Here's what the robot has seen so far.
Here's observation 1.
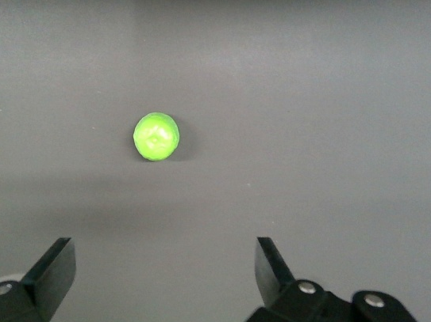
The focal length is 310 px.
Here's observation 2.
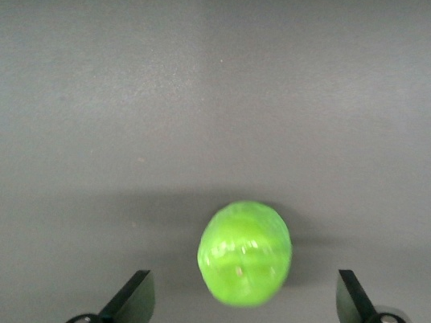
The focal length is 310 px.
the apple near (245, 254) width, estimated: 65 millimetres
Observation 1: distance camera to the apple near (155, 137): 453 millimetres
